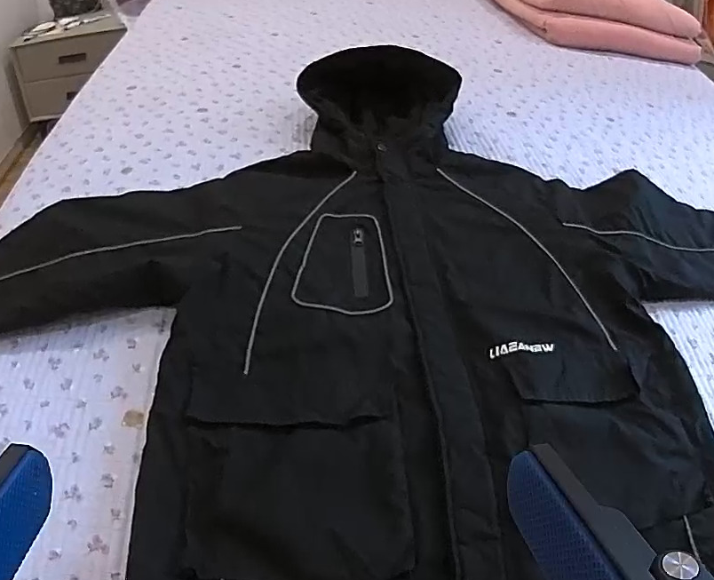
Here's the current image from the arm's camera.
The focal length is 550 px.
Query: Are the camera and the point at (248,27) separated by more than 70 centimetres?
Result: Yes.
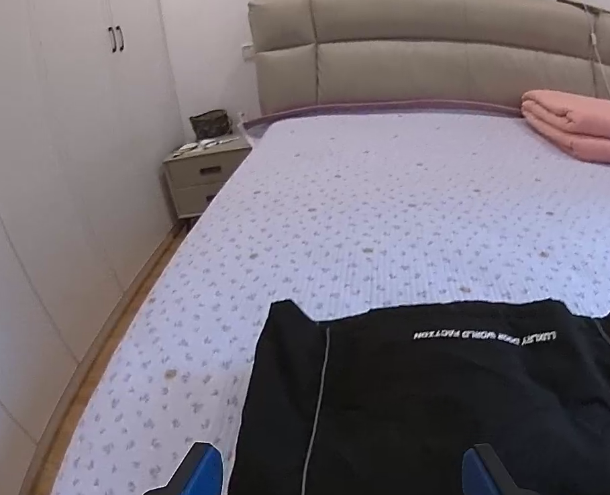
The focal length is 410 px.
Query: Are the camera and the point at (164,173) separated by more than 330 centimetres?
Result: No.
